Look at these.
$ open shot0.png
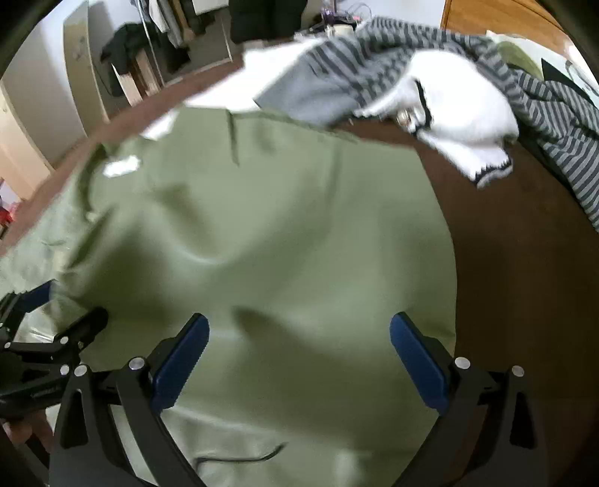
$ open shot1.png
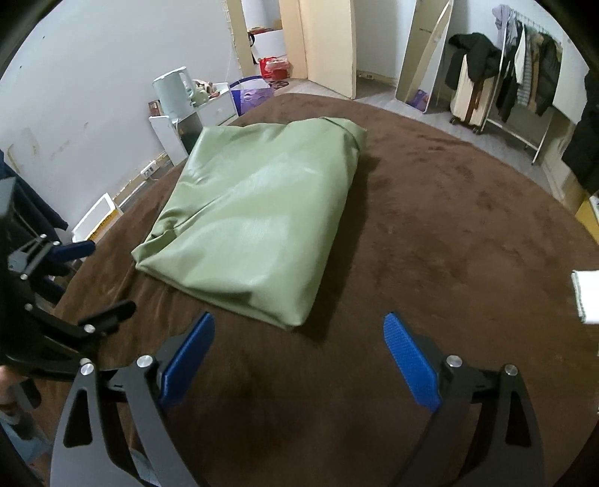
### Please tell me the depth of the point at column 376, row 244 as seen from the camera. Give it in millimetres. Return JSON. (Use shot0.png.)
{"estimate_mm": 123}

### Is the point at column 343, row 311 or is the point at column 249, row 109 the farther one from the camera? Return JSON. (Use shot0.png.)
{"estimate": "point at column 249, row 109"}

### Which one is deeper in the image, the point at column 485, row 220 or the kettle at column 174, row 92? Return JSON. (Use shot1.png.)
{"estimate": "kettle at column 174, row 92"}

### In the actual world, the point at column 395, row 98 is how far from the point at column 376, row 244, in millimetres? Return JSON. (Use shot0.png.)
{"estimate_mm": 190}

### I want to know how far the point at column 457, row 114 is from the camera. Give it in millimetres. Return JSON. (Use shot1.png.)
{"estimate_mm": 1220}

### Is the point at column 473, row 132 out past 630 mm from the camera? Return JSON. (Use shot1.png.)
{"estimate": true}

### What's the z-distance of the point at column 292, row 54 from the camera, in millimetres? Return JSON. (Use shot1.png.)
{"estimate_mm": 1849}

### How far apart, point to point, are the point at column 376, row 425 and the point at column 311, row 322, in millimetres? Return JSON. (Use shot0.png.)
{"estimate_mm": 71}

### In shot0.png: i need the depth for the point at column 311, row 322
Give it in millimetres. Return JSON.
{"estimate_mm": 120}

